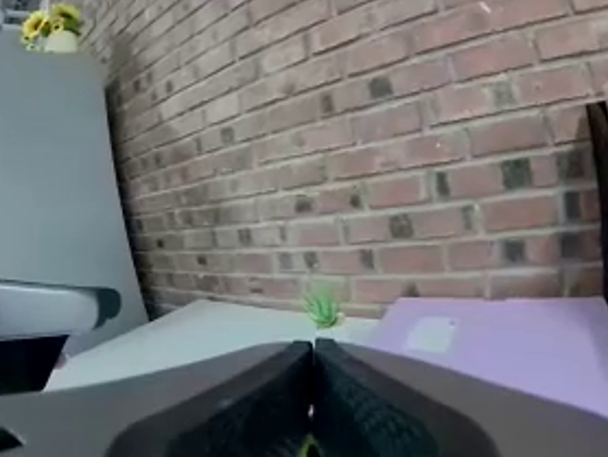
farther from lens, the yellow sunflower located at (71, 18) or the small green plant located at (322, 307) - The yellow sunflower
